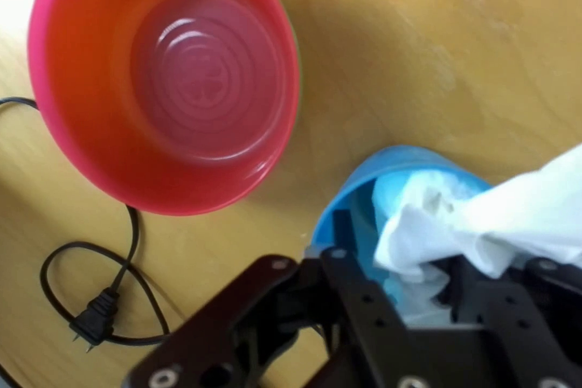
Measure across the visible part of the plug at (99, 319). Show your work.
Actual size ~ 2.5 cm
Opposite edges: (87, 307), (112, 333)
Apparent size = sqrt((112 - 87)**2 + (333 - 307)**2) = 36 px
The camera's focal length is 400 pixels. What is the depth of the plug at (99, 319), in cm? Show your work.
Distance from the camera = focal length * actual size / apparent size = 400 * 2.5 / 36 = 27.8 cm
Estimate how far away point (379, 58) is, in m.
0.199
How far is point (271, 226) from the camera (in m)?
0.237
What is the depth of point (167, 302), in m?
0.267
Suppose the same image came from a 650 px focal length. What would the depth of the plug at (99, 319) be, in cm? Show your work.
Distance from the camera = focal length * actual size / apparent size = 650 * 2.5 / 36 = 45.1 cm
